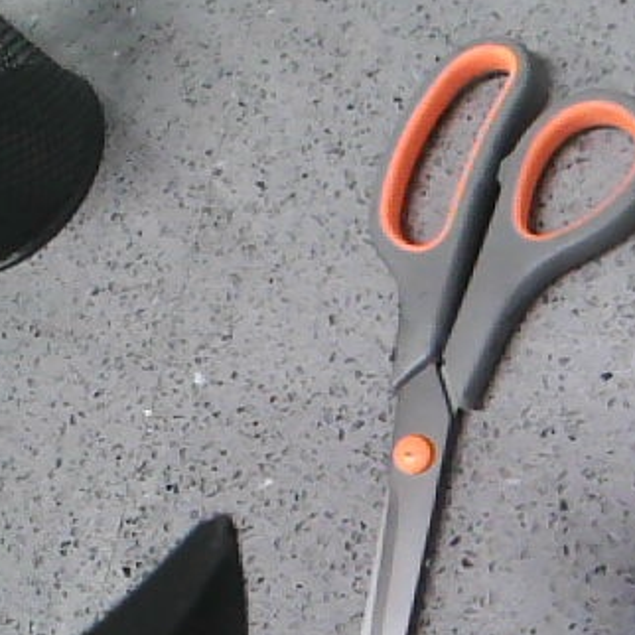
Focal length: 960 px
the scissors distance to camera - 25cm.
